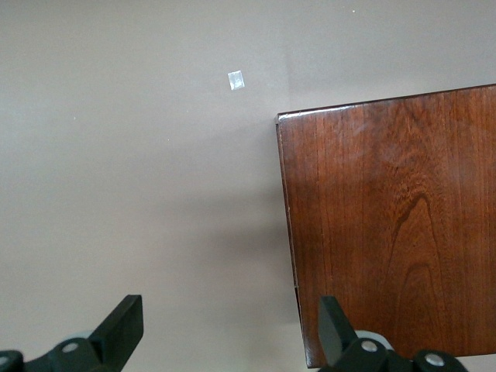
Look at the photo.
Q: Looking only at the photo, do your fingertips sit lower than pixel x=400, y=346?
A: no
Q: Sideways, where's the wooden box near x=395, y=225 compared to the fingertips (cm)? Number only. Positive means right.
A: 19
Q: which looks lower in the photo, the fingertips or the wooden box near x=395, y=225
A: the fingertips
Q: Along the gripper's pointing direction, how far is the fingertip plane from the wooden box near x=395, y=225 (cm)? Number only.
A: 20
